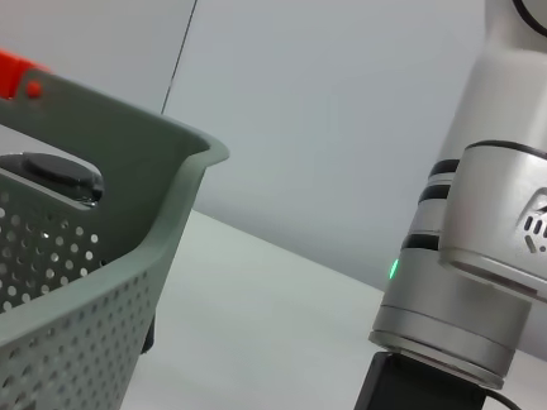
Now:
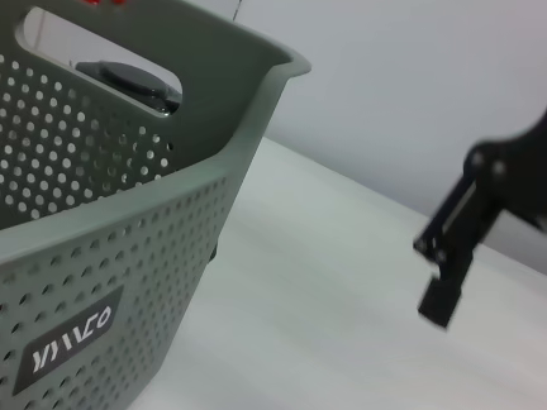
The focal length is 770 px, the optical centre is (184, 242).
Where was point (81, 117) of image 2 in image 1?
[1, 212]
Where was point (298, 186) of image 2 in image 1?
[238, 263]
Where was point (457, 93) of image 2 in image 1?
[388, 163]
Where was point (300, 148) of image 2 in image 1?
[240, 224]
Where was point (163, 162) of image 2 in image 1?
[88, 255]
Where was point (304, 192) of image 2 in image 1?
[245, 269]
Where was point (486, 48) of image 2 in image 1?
[411, 119]
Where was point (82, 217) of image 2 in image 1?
out of view
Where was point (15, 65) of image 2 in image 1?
out of view
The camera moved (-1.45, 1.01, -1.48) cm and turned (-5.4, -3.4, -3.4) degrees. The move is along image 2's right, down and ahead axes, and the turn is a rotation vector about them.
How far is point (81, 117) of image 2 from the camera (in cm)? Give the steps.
Match in image 1: (1, 212)
Lens distortion: small
With the camera's turn undone = (1, 212) rotated by (5.4, 3.4, 3.4) degrees = (52, 130)
Shift in x = 52 - 81 = -29 px
Pixels from centre = 52 - 184 = -132 px
Depth = (focal length * move right - pixels from centre * move ahead) / shift = (770 * (-1.45) - (-132) * (-1.48)) / (-29) = (-1116.5 - 195.36) / (-29) = -1311.86 / (-29) = 45.2 cm
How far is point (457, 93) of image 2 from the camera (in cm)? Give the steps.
Match in image 1: (388, 163)
Lens distortion: small
With the camera's turn undone = (388, 163) rotated by (5.4, 3.4, 3.4) degrees = (448, 101)
Shift in x = 448 - 457 = -9 px, too small to triangulate
Depth by eye: about 88.9 cm
